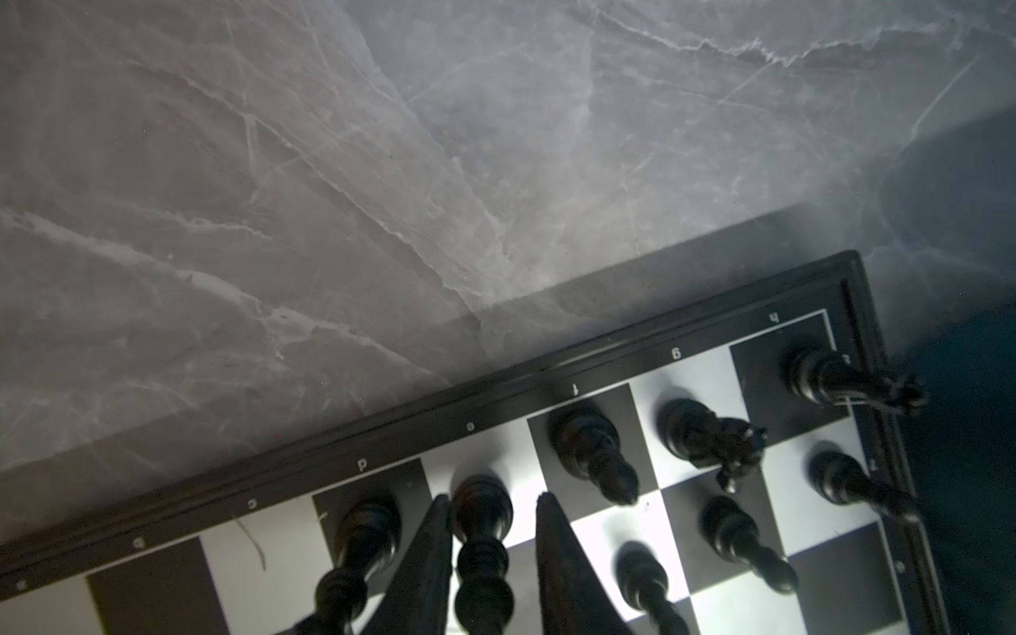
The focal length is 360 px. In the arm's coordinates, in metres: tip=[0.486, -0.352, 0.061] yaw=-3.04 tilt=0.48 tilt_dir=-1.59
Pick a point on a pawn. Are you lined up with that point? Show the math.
Pawn: pixel (728, 525)
Spot straight below the gripper: (494, 517)
Gap right in the picture ≈ 0.076 m
Gap up in the picture ≈ -0.013 m
Picture right, in the arm's axes = (cos(yaw), sin(yaw)) = (cos(-3.04), sin(-3.04)) = (-0.995, -0.101)
Picture up, in the arm's axes = (-sin(yaw), cos(yaw)) = (0.101, -0.995)
Move = gap right × picture right + gap up × picture up = 0.076 × (-0.995, -0.101) + (-0.013) × (0.101, -0.995) = (-0.077, 0.005) m
Target = tip + move = (0.486, -0.352) + (-0.077, 0.005) = (0.409, -0.347) m
Distance to move = √((-0.077)² + 0.005²) = 0.077 m
Lined up (within 0.02 m)? 0.077 ≥ 0.02, so no
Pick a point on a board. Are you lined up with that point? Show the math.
Board: pixel (209, 559)
Spot straight below the gripper: (494, 517)
Gap right in the picture ≈ -0.087 m
Gap up in the picture ≈ -0.020 m
Picture right, in the arm's axes = (cos(yaw), sin(yaw)) = (cos(-3.04), sin(-3.04)) = (-0.995, -0.101)
Picture up, in the arm's axes = (-sin(yaw), cos(yaw)) = (0.101, -0.995)
Move = gap right × picture right + gap up × picture up = -0.087 × (-0.995, -0.101) + (-0.020) × (0.101, -0.995) = (0.085, 0.029) m
Target = tip + move = (0.486, -0.352) + (0.085, 0.029) = (0.571, -0.323) m
Distance to move = √(0.085² + 0.029²) = 0.090 m
Lined up (within 0.02 m)? 0.090 ≥ 0.02, so no
